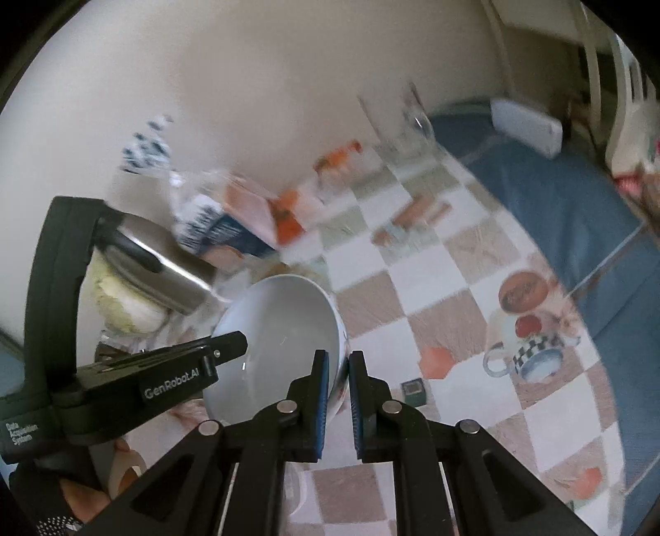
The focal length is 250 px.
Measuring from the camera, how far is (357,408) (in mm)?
82

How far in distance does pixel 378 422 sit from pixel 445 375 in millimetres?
141

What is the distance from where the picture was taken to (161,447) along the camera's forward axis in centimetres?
32.2

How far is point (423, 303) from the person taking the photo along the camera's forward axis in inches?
9.02

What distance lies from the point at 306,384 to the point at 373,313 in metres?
0.17

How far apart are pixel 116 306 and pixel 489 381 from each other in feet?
1.99

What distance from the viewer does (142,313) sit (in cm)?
42.4

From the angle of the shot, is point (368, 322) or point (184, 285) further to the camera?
point (184, 285)

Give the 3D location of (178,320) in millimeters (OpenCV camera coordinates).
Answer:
(-330, 65, 462)

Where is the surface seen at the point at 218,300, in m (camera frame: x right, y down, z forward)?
(-0.202, 0.018, 0.408)

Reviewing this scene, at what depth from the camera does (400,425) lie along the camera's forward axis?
0.07 metres

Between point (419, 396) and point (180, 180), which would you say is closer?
point (419, 396)

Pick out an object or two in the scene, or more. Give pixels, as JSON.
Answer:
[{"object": "clear glass mug", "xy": [413, 120]}]

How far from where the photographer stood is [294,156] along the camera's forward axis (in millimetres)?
405

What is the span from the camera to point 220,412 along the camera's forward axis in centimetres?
15.4

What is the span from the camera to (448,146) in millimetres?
304

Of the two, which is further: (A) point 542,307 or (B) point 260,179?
(B) point 260,179

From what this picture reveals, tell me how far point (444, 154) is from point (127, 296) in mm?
622
